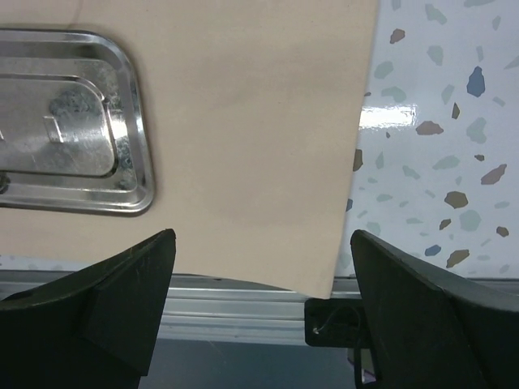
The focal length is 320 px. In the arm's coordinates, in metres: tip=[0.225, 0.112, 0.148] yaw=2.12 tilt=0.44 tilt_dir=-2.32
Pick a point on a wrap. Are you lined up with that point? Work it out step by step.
Wrap: at (260, 121)
Spot straight below the gripper: (284, 149)
Gap right in the picture ≈ -0.021 m
Gap up in the picture ≈ 0.023 m
Picture right, in the arm's axes = (cos(yaw), sin(yaw)) = (cos(2.12), sin(2.12)) = (-0.522, 0.853)
Picture up, in the arm's axes = (-sin(yaw), cos(yaw)) = (-0.853, -0.522)
Move = gap right × picture right + gap up × picture up = -0.021 × (-0.522, 0.853) + 0.023 × (-0.853, -0.522) = (-0.009, -0.030) m
Goal = tip + move = (0.225, 0.112) + (-0.009, -0.030) = (0.216, 0.082) m
Distance to move = √((-0.009)² + (-0.030)²) = 0.031 m
Lined up (within 0.02 m)? 0.031 ≥ 0.02, so no
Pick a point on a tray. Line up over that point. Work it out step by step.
Tray: at (134, 121)
Spot straight below the gripper: (284, 149)
Gap right in the picture ≈ -0.129 m
Gap up in the picture ≈ 0.023 m
Picture right, in the arm's axes = (cos(yaw), sin(yaw)) = (cos(2.12), sin(2.12)) = (-0.522, 0.853)
Picture up, in the arm's axes = (-sin(yaw), cos(yaw)) = (-0.853, -0.522)
Move = gap right × picture right + gap up × picture up = -0.129 × (-0.522, 0.853) + 0.023 × (-0.853, -0.522) = (0.048, -0.122) m
Goal = tip + move = (0.225, 0.112) + (0.048, -0.122) = (0.273, -0.010) m
Distance to move = √(0.048² + (-0.122)²) = 0.131 m
Lined up already (within 0.02 m)? 0.131 ≥ 0.02, so no
